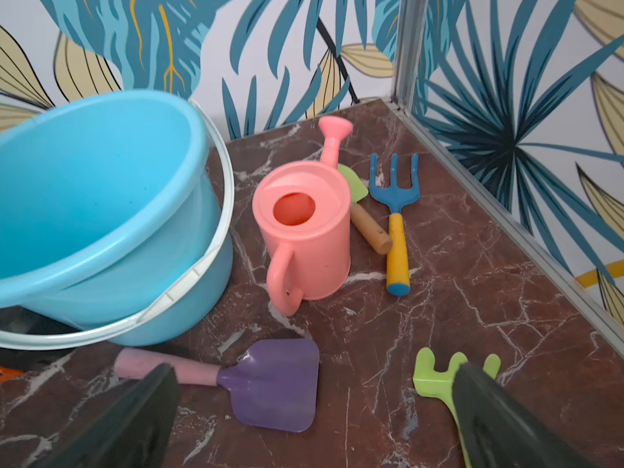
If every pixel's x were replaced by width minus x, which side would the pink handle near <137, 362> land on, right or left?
Right.
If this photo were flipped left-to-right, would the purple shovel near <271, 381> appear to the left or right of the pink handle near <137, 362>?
Left.
